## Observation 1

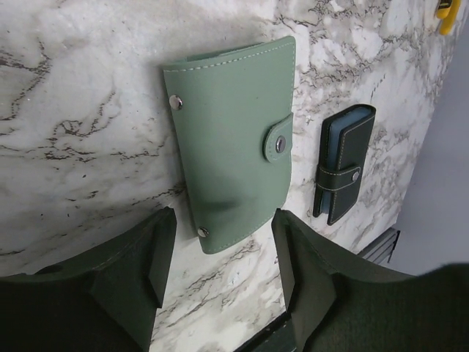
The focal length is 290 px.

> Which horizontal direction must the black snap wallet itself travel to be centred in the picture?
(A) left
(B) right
A
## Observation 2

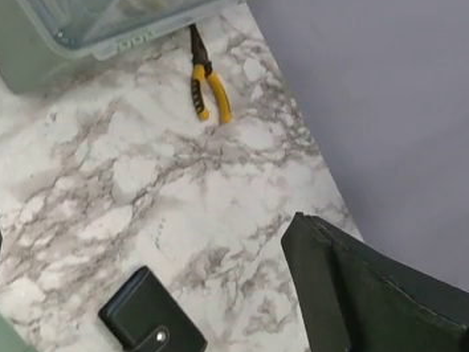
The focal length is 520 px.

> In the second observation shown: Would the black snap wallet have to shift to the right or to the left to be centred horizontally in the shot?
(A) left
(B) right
B
